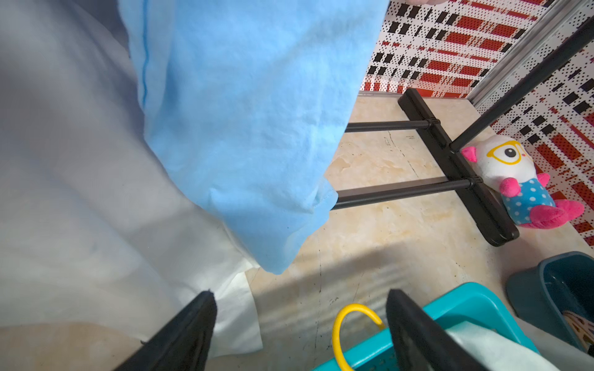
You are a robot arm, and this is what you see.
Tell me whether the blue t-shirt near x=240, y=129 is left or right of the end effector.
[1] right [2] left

[2] left

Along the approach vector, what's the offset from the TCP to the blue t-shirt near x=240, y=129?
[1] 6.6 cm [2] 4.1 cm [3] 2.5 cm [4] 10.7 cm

[1] 6.6 cm

